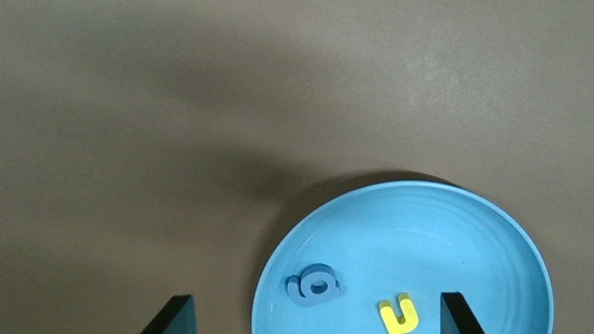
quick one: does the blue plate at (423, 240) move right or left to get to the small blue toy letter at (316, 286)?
Left
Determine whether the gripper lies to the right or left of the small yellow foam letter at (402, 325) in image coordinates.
Left
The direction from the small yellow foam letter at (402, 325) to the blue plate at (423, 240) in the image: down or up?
Up
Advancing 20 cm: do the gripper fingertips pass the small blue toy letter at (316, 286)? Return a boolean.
True
